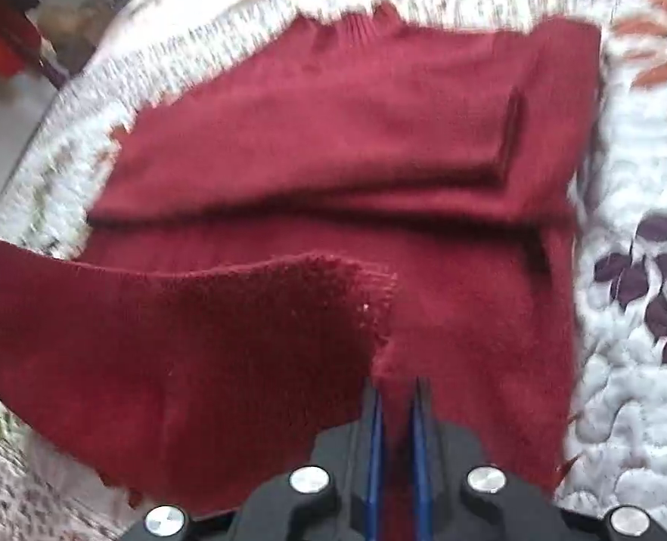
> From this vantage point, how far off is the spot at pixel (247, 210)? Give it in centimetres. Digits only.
33.4
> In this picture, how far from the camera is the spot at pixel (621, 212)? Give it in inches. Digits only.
8.0
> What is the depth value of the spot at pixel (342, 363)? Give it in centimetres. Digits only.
14.3
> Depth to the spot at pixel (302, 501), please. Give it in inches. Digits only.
2.8
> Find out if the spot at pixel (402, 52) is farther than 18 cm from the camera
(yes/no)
yes
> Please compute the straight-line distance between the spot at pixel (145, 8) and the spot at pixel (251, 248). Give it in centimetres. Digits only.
83.8
